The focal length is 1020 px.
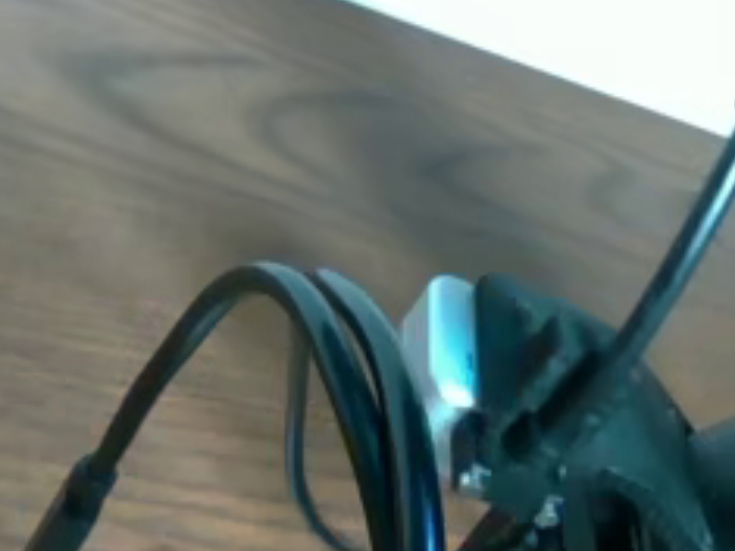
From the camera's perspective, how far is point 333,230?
0.54 meters

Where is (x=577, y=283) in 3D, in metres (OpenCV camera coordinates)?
(0.129, 0.005, 0.621)

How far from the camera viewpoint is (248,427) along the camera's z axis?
1.513ft

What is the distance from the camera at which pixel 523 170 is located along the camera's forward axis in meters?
0.64

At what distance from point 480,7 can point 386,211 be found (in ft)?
0.52

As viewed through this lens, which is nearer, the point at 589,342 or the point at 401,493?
the point at 401,493

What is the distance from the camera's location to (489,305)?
0.22 metres

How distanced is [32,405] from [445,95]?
325mm

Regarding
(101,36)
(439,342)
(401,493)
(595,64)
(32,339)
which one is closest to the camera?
(401,493)

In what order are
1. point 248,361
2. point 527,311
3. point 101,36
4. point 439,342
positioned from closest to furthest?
point 439,342 < point 527,311 < point 248,361 < point 101,36

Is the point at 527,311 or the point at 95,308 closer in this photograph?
the point at 527,311

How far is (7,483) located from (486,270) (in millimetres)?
293

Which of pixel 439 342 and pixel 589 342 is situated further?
pixel 589 342

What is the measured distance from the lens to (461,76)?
645 millimetres

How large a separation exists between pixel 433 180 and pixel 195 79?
0.15 m

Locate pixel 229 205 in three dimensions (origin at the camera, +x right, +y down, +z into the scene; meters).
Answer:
(-0.067, -0.034, 0.509)

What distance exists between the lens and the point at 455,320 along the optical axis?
0.703 ft

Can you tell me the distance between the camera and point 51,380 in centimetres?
42.4

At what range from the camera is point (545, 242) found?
62.1cm

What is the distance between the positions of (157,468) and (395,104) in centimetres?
27.0

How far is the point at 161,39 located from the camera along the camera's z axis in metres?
0.53

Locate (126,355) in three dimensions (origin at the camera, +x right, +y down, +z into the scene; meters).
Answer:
(-0.104, 0.035, 0.446)

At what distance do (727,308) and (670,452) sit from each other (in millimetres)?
485
